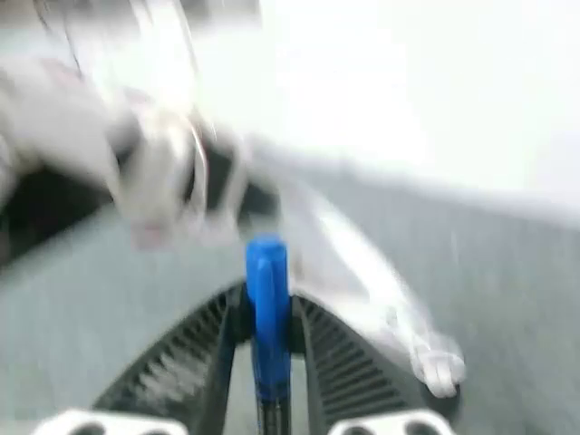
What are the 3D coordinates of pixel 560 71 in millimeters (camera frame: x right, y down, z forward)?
(283, -159, 440)

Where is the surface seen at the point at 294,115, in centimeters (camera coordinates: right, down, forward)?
(-0.7, -18.5, 73.4)

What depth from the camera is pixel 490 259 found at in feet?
1.402

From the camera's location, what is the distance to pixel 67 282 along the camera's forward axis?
0.565 metres

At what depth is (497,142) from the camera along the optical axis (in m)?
0.515

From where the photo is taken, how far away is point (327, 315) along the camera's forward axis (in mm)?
116

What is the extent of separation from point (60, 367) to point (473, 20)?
59.1cm

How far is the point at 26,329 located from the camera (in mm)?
504

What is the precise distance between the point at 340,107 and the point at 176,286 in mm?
368

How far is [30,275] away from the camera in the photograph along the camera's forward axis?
1.967 feet

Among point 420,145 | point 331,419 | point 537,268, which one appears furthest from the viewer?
point 420,145

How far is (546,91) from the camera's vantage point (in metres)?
0.458

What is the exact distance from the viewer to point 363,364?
9.4 centimetres

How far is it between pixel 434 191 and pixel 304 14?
12.75 inches

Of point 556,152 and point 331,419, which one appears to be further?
point 556,152

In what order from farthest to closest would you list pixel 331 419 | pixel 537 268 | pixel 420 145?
pixel 420 145
pixel 537 268
pixel 331 419

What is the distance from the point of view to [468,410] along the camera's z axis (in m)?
0.311

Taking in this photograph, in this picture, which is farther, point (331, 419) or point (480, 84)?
point (480, 84)

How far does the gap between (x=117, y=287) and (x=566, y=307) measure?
50.1cm

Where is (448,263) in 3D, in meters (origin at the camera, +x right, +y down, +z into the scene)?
(0.160, 0.048, 0.438)

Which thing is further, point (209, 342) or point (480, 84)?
point (480, 84)

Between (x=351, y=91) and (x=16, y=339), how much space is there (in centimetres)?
55.4
